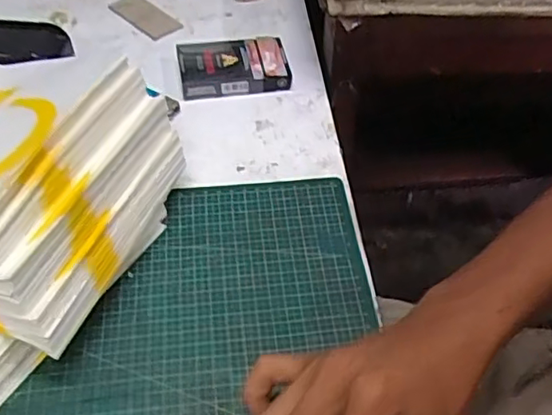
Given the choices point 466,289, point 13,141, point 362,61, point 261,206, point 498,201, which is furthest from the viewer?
point 498,201

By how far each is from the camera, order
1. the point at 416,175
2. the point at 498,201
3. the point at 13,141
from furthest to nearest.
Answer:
the point at 498,201
the point at 416,175
the point at 13,141

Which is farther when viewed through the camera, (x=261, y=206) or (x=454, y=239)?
(x=454, y=239)

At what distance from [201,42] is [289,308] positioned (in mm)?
310

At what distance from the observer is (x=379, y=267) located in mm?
1296

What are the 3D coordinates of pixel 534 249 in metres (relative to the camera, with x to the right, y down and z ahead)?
(0.150, 0.024, 0.335)

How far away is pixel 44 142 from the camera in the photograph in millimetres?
354

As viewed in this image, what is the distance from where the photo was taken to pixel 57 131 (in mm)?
361

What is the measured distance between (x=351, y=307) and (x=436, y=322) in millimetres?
92

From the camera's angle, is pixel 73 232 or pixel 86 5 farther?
pixel 86 5

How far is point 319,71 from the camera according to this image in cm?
57.7

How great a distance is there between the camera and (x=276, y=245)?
43.2cm

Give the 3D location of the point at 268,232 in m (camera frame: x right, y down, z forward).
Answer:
(-0.005, 0.019, 0.441)

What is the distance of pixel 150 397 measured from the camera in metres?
0.35

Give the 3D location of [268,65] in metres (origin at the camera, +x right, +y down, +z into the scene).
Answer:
(-0.006, -0.132, 0.563)

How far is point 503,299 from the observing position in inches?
12.48

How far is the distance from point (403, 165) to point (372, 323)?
673mm

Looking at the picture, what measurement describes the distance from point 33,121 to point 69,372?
0.506ft

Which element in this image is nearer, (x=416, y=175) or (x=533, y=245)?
(x=533, y=245)

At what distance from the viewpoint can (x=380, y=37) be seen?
20.46 inches

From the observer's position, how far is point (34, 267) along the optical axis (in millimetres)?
330

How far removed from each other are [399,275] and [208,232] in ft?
2.97

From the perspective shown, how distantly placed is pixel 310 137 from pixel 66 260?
24.4 centimetres
